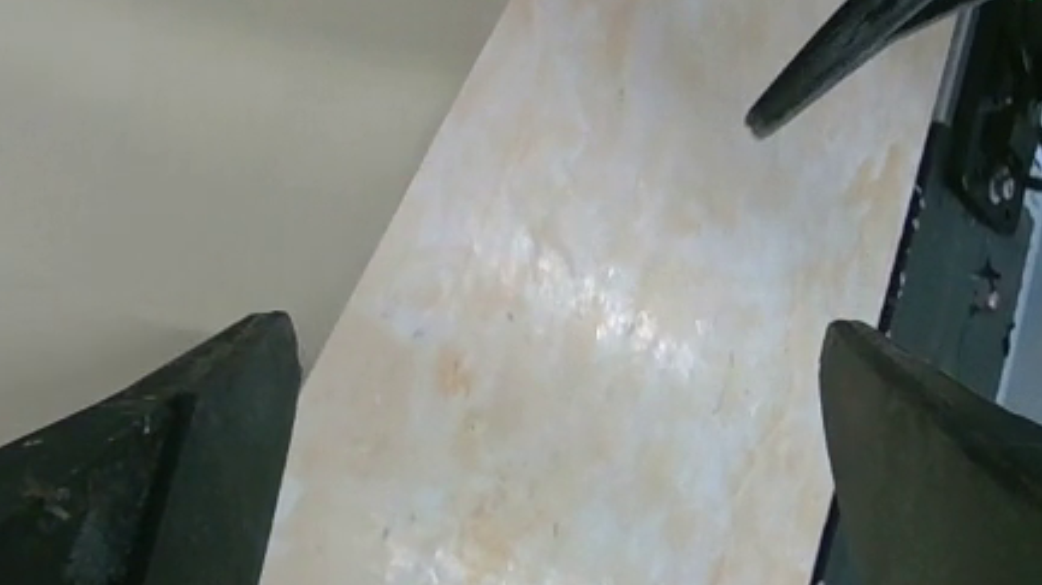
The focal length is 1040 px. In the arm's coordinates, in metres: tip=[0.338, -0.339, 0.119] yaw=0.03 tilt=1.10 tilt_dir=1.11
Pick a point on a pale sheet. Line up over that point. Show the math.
Pale sheet: pixel (20, 131)
Going straight down, the gripper lands at: (240, 315)
Gap right in the image ≈ -0.051 m
Gap up in the image ≈ 0.033 m
Image right, in the arm's axes = (cos(yaw), sin(yaw)) = (cos(0.03), sin(0.03)) = (1.000, 0.030)
Image up, in the arm's axes = (-sin(yaw), cos(yaw)) = (-0.030, 1.000)
Move = gap right * image right + gap up * image up = -0.051 * (1.000, 0.030) + 0.033 * (-0.030, 1.000) = (-0.052, 0.031) m
New position = tip + move = (0.338, -0.339) + (-0.052, 0.031) = (0.286, -0.308) m
Distance to move = sqrt((-0.052)^2 + 0.031^2) = 0.061 m
Already lined up (within 0.02 m)? 0.061 >= 0.02, so no
